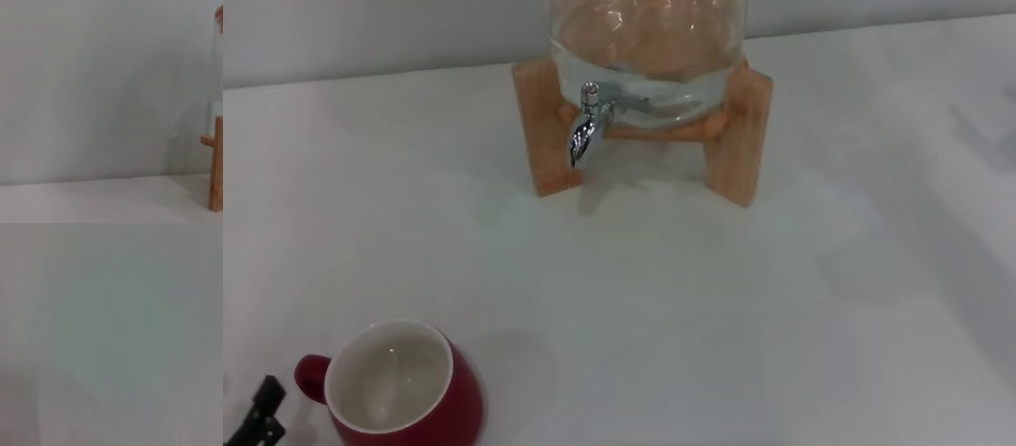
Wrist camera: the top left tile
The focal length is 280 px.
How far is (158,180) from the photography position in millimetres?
551

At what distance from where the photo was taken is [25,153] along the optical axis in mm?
500

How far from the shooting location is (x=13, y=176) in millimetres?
496

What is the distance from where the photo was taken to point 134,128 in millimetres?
570

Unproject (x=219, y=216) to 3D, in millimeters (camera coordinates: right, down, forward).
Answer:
(150, 147, 406)

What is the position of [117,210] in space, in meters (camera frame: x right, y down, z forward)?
(0.009, 0.140, 0.399)

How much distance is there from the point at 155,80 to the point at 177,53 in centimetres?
7.3

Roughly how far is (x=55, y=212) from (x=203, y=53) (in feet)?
1.427

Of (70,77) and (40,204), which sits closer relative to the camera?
(40,204)

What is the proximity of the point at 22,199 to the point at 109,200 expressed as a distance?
131 millimetres

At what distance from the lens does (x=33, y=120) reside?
50.0 centimetres

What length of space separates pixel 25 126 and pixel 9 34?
0.160m

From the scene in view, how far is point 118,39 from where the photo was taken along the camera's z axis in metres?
0.541

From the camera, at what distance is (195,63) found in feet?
1.981

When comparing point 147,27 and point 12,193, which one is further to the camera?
point 147,27

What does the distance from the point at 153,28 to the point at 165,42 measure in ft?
0.126

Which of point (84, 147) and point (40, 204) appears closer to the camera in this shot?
point (40, 204)

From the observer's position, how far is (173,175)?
1.951 ft

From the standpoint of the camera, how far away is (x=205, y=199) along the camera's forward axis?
47.0 centimetres

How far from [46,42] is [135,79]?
0.184 m

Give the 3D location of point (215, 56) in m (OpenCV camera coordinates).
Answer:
(0.180, -0.097, 0.509)
